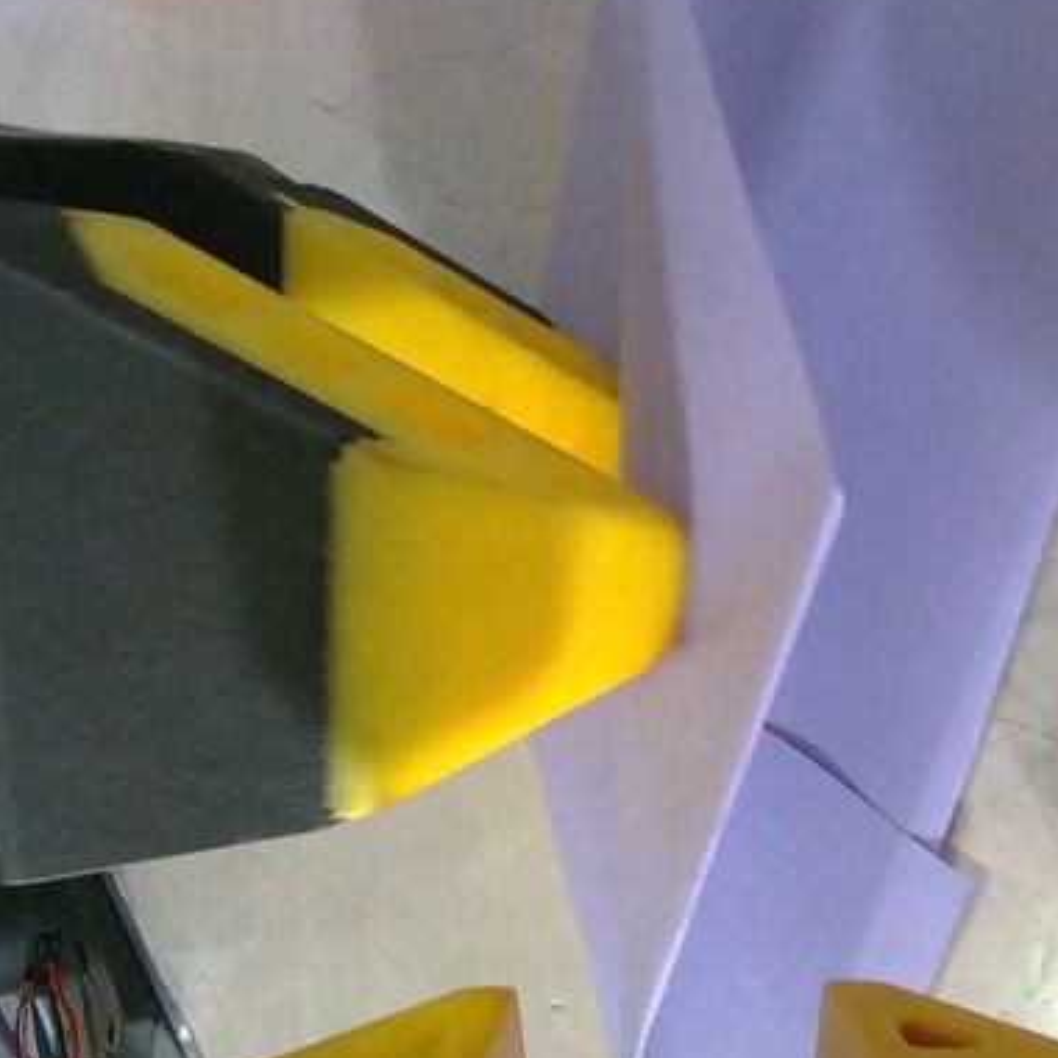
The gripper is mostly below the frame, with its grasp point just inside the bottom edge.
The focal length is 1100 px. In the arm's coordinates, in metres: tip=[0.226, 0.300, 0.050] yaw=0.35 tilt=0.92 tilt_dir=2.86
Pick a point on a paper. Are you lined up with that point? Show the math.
Paper: pixel (956, 129)
Going straight down, the gripper lands at: (932, 954)
Error right in the image: about 0.009 m
Error up in the image: about 0.088 m
Image right, in the arm's axes = (cos(yaw), sin(yaw)) = (cos(0.35), sin(0.35)) = (0.939, 0.343)
Image up, in the arm's axes = (-sin(yaw), cos(yaw)) = (-0.343, 0.939)
Move = error right * image right + error up * image up = 0.009 * (0.939, 0.343) + 0.088 * (-0.343, 0.939) = (-0.022, 0.086) m
Target = tip + move = (0.226, 0.300) + (-0.022, 0.086) = (0.204, 0.386) m
Distance to move = sqrt((-0.022)^2 + 0.086^2) = 0.089 m
Lined up (within 0.02 m)? 0.089 >= 0.02, so no
